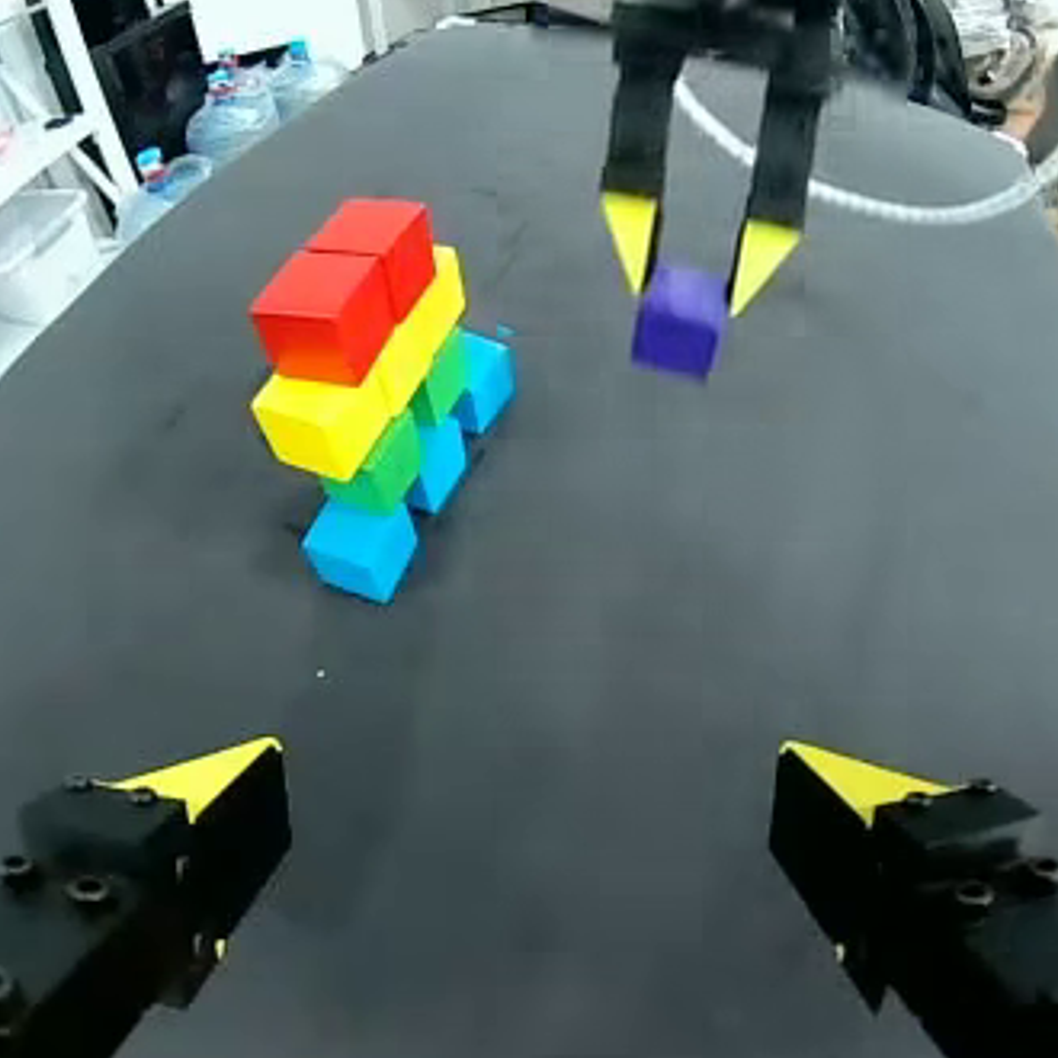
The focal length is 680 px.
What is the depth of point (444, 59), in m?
0.60
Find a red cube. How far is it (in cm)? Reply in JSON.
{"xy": [392, 232], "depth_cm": 20.1}
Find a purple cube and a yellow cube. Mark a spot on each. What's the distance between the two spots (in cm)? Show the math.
Purple cube: pixel (678, 331), depth ≈ 23.1 cm
Yellow cube: pixel (322, 428), depth ≈ 19.6 cm
Difference across the image ≈ 12.1 cm
Depth difference = 23.1 − 19.6 = 3.5 cm
Total distance = √(difference across the image² + depth difference²) = √(12.1² + 3.5²) = 12.6 cm
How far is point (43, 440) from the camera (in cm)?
32.0
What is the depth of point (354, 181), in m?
0.45
